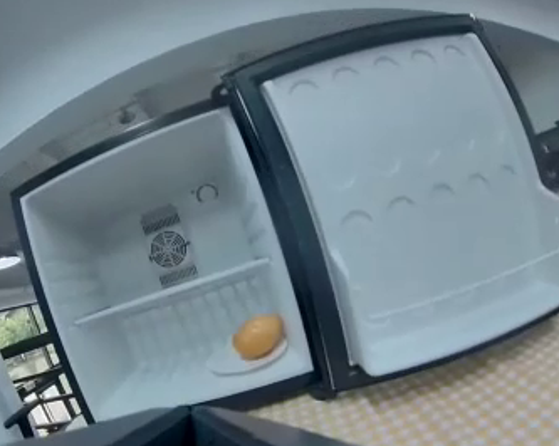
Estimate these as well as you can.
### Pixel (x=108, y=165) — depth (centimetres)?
33.3 cm

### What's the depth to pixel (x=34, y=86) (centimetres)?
98.9 cm

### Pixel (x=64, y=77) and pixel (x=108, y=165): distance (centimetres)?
134.5 cm

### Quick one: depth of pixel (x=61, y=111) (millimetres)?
1022 mm

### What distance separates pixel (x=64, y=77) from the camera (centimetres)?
103.0 cm

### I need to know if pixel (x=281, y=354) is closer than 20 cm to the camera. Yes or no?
no

